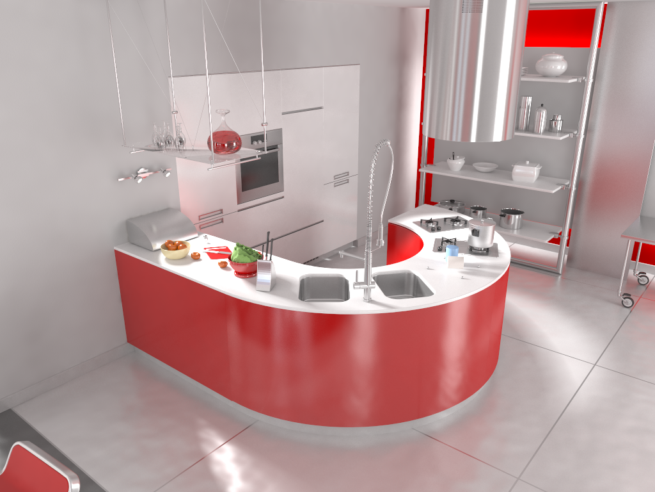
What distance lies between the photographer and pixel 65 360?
4026 millimetres

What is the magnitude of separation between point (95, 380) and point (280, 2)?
11.1ft

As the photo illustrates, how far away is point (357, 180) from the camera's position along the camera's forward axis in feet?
20.8

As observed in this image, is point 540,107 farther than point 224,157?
Yes

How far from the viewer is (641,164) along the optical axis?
210 inches

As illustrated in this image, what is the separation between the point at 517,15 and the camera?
11.7 ft

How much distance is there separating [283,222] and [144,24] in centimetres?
222

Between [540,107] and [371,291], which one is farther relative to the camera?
[540,107]

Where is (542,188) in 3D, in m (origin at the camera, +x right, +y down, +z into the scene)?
(2.09, -0.56, 5.52)

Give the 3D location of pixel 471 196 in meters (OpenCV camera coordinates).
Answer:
(1.68, -0.58, 6.62)

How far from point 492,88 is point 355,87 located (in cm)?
248

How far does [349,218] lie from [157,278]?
2936mm

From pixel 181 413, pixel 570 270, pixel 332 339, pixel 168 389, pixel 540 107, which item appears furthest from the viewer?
pixel 570 270

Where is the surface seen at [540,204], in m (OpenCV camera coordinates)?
(2.30, -0.45, 6.13)

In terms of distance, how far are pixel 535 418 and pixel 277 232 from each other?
287 cm

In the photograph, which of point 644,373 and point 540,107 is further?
point 540,107

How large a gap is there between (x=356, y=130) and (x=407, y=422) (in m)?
3.49

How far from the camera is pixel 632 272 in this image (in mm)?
5914

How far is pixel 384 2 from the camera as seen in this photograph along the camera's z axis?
5335 millimetres

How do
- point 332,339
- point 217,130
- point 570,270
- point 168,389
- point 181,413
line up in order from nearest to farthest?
point 332,339, point 217,130, point 181,413, point 168,389, point 570,270

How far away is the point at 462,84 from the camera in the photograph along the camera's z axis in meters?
3.69

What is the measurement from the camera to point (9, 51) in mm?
3308

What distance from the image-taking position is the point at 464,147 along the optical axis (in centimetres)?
651
